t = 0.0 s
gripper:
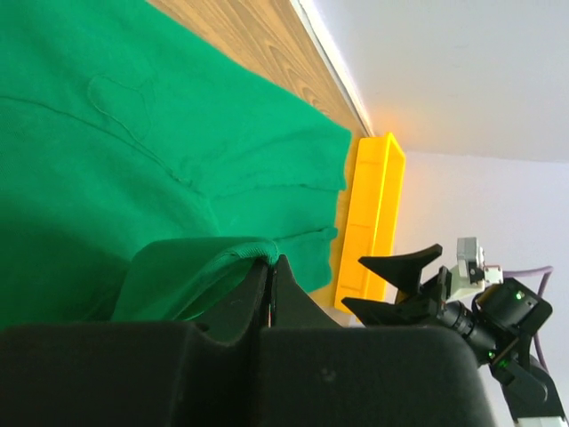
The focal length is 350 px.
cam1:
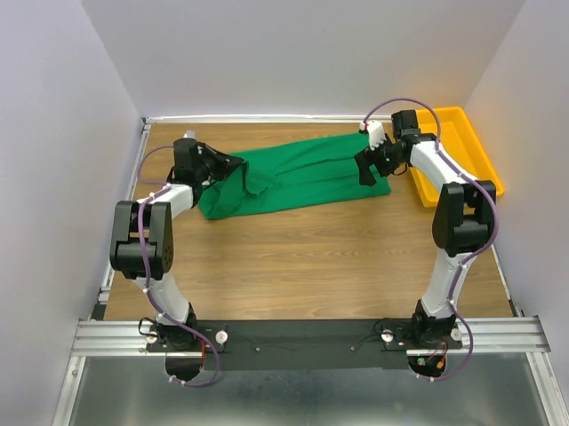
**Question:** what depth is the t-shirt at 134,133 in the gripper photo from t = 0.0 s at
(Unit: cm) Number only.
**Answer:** 21.4

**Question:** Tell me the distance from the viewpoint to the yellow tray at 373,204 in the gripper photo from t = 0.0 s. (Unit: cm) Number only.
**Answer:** 67.6

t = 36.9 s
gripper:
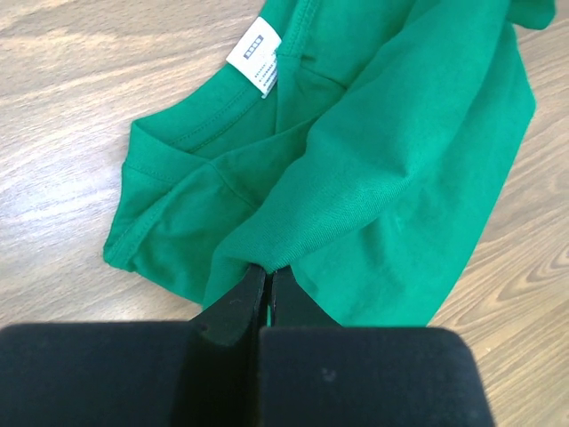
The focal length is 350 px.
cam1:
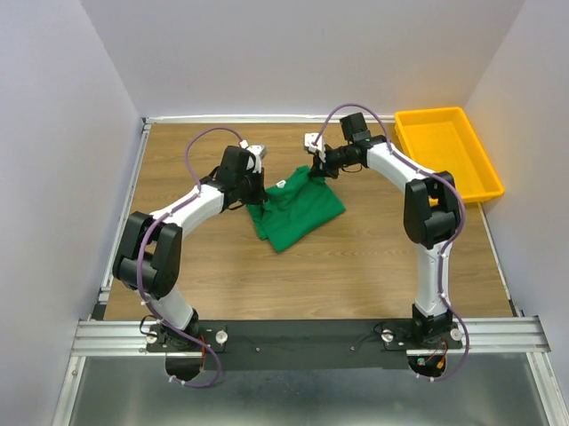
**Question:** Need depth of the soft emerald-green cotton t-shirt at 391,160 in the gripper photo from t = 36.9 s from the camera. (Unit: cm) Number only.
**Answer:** 14.7

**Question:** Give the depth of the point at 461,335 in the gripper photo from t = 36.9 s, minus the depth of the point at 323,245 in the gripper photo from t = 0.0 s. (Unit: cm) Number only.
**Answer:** -28.6

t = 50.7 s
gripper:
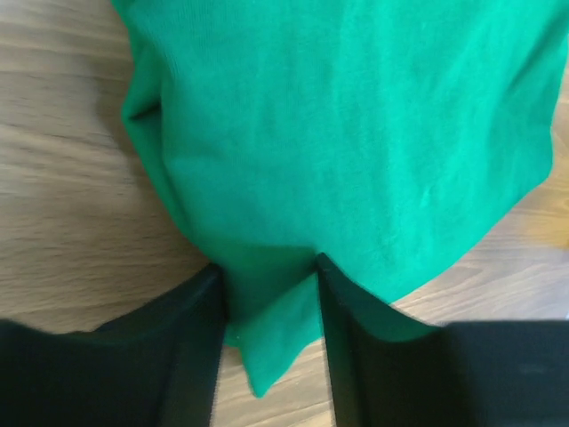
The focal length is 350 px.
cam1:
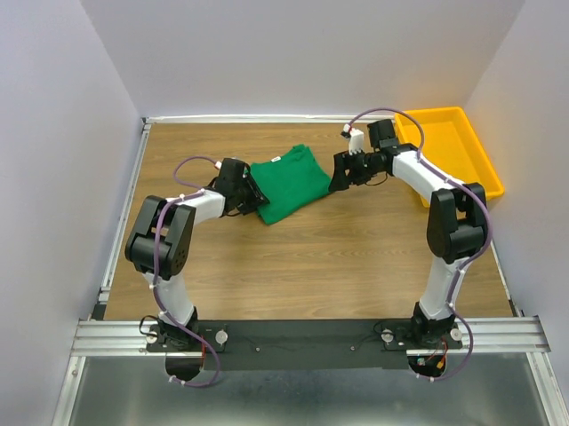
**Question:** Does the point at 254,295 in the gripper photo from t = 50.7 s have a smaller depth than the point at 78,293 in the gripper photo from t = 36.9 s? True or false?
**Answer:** True.

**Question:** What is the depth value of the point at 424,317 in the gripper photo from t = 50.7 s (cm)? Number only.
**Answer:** 28.5

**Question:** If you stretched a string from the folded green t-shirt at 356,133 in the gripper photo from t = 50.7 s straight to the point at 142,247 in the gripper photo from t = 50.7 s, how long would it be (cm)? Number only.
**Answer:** 10.3

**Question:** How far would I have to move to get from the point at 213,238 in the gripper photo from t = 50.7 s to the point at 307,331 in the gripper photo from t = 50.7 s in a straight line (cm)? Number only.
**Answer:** 7.4

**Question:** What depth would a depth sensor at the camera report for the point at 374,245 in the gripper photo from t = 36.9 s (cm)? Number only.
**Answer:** 23.2

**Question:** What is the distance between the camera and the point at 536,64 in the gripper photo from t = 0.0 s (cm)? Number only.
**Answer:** 48.3

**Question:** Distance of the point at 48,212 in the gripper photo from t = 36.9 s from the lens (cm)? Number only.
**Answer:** 18.1

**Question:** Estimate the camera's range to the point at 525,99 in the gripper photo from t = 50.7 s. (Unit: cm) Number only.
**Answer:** 23.8

